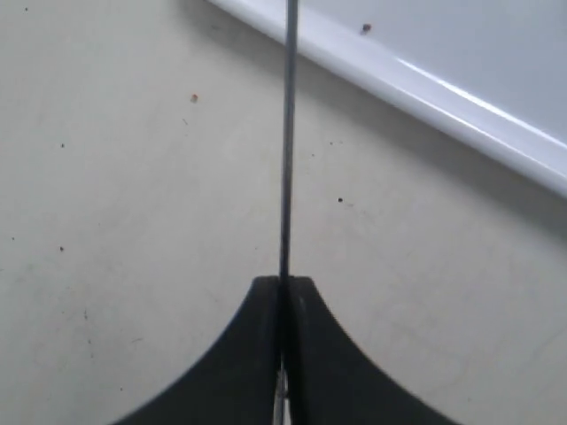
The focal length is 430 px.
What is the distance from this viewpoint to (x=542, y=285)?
6.38 inches

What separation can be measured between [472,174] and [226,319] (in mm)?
120

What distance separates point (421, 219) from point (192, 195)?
100mm

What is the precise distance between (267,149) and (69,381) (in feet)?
0.497

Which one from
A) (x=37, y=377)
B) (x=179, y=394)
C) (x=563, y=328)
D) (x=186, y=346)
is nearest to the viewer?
(x=179, y=394)

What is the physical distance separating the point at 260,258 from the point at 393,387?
0.410ft

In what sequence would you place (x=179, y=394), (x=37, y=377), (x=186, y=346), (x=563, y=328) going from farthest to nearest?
(x=37, y=377), (x=186, y=346), (x=563, y=328), (x=179, y=394)

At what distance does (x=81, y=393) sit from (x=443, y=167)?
0.652 ft

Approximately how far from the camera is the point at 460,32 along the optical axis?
0.169 metres

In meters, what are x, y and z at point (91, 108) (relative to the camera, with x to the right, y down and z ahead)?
(-0.093, -0.041, 0.215)

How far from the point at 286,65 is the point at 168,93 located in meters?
0.058

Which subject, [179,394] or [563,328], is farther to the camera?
[563,328]

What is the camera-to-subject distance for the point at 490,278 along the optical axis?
167mm

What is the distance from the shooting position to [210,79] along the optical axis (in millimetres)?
199

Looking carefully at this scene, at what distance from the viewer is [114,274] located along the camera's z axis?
21.1cm

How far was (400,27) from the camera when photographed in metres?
0.175

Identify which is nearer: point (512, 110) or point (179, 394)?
point (179, 394)

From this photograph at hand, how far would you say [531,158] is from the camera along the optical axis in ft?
0.525

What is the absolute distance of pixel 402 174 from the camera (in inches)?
6.91

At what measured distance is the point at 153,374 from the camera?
8.07 inches

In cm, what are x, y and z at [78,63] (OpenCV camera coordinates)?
(-10.1, -6.4, 21.8)

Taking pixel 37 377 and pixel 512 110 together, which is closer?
pixel 512 110

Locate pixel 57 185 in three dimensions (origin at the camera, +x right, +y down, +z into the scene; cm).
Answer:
(-11.3, -0.4, 22.1)
